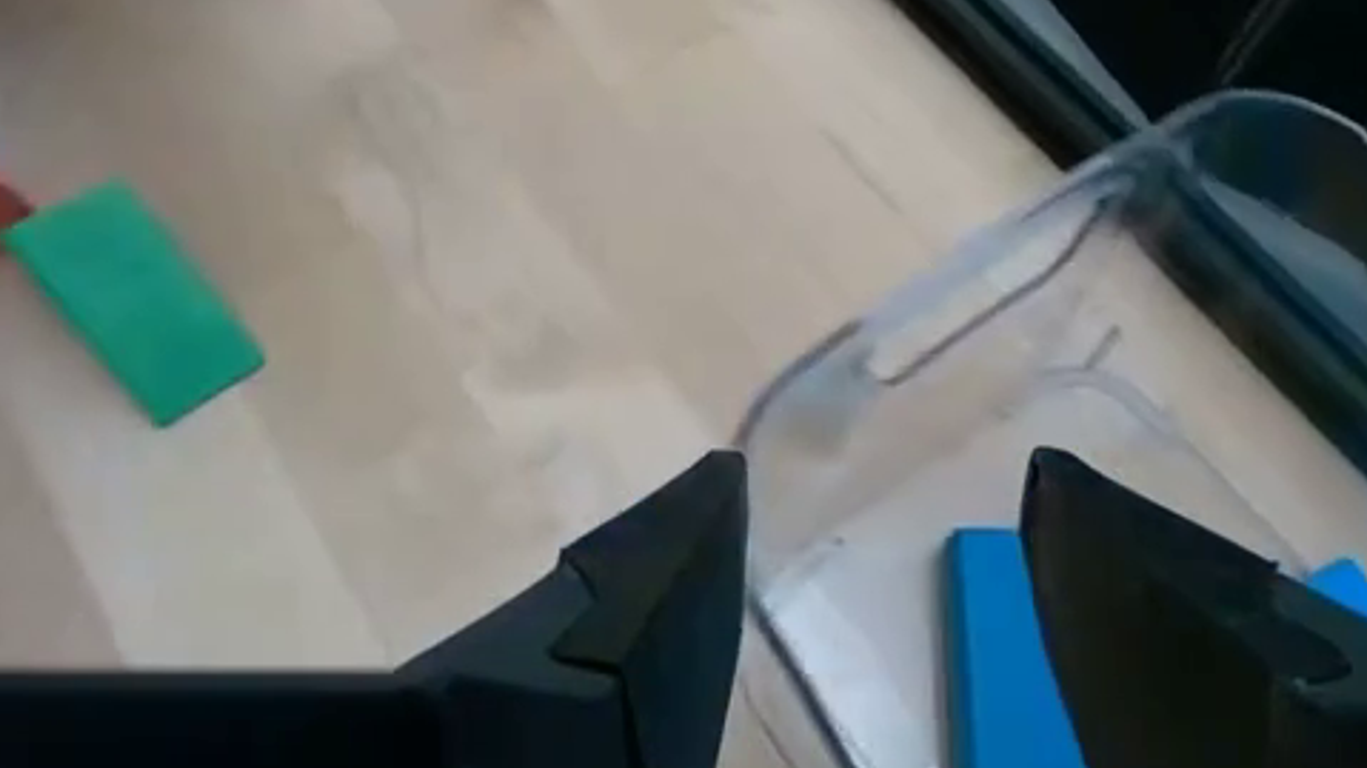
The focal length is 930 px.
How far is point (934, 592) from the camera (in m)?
0.241
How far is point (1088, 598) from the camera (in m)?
0.087
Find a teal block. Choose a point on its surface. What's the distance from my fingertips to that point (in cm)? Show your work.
Where the fingertips would meet: pixel (902, 482), depth ≈ 10.9 cm
Teal block: pixel (115, 275), depth ≈ 23.2 cm
Forward = object depth − fingertip depth = 23.2 − 10.9 = 12.3 cm
Right of the fingertips ≈ -18.7 cm
Down from the fingertips ≈ -3.1 cm
Straight-line distance = √(forward² + right² + down²) = √(12.3² + (-18.7)² + (-3.1)²) = 22.6 cm
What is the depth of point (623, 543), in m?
0.077
